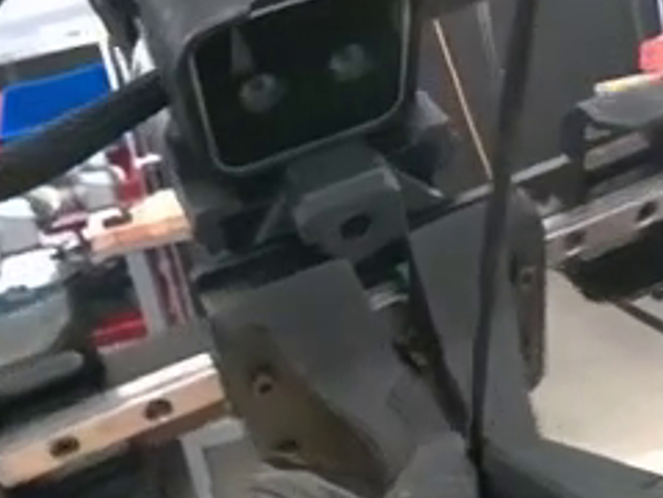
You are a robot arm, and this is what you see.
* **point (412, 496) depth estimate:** 8.9 centimetres.
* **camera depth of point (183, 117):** 17.7 centimetres.
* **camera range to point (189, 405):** 19.1 centimetres.
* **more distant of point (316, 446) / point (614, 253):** Point (614, 253).
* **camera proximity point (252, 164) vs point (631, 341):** Point (252, 164).
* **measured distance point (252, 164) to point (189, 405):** 5.3 centimetres.
